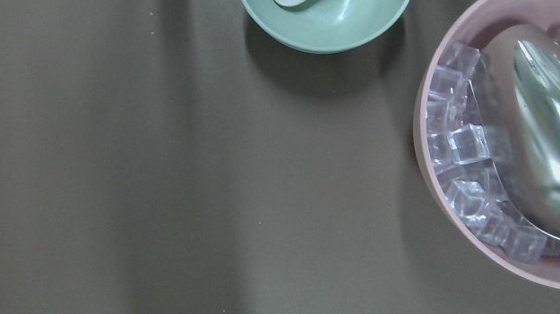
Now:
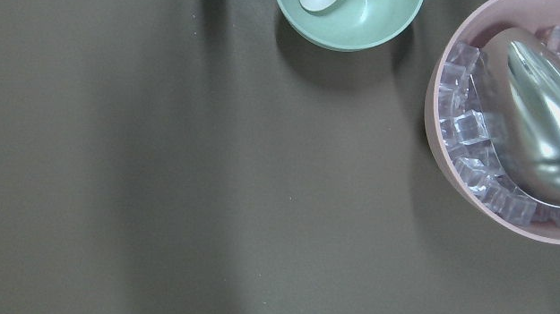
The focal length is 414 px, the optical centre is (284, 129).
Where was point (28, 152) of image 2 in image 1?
out of view
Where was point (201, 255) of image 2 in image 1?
[157, 288]
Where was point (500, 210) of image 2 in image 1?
[503, 243]
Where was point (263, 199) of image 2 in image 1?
[230, 224]
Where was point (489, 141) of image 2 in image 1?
[490, 161]
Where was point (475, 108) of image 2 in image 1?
[473, 121]
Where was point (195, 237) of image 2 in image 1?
[151, 267]
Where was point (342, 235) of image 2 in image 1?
[320, 266]
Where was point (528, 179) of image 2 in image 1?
[536, 208]
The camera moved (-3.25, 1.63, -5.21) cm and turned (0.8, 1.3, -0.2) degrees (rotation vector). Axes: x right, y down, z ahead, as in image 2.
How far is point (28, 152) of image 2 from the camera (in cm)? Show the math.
In image 1: out of view, so can't triangulate
Estimated depth ≈ 38.5 cm
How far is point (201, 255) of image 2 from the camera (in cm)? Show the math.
In image 1: (157, 288)
Lens distortion: small
Corrected for the turn = (157, 288) rotated by (-0.8, -1.3, 0.2) degrees = (145, 295)
Shift in x = 145 - 201 = -56 px
Pixels from centre = 145 - 284 = -139 px
Depth = (focal length × move right - pixels from centre × move ahead) / shift = (414 × (-3.25) - (-139) × (-5.21)) / (-56) = (-1345.5 - 724.19) / (-56) = -2069.69 / (-56) = 37.0 cm
